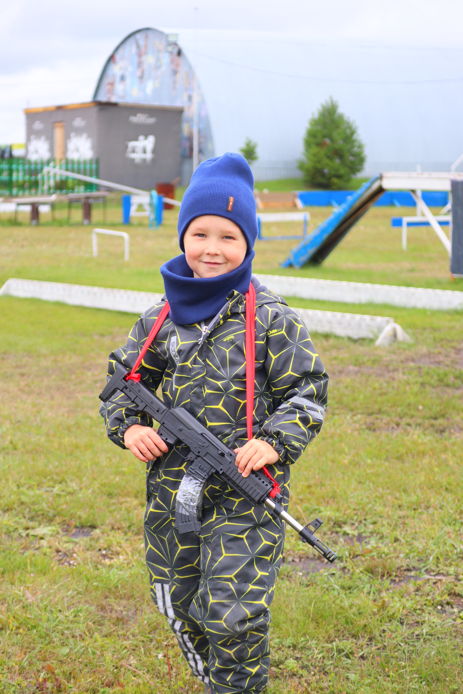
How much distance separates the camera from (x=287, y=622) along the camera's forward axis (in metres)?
2.85

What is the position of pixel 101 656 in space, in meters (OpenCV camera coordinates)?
(-0.49, 1.16, 2.67)

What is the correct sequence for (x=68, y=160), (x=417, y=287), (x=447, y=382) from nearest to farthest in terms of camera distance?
(x=447, y=382) → (x=417, y=287) → (x=68, y=160)

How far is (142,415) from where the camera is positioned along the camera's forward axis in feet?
7.50

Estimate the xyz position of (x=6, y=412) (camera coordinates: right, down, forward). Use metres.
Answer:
(-1.76, 0.52, 5.57)

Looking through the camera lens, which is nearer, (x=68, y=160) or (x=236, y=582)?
(x=236, y=582)

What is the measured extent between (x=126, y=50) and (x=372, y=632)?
4287 cm

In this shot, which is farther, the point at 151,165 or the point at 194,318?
the point at 151,165

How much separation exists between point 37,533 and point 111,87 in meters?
42.8

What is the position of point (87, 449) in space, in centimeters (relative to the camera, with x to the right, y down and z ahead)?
(-96, 68, 475)

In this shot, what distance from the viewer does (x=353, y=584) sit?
3.14 m

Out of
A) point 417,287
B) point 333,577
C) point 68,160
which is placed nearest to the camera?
point 333,577

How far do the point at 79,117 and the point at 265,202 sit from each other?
1060 cm

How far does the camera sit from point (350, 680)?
253cm

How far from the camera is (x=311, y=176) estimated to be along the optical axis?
35.9 m

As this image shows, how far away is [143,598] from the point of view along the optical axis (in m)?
3.06

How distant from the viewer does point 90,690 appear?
8.20 feet

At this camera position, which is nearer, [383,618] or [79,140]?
[383,618]

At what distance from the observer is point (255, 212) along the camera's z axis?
219cm

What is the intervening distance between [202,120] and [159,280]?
26093 mm

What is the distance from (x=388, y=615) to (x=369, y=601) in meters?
0.09

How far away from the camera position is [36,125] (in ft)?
122

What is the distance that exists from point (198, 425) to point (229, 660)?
66 centimetres
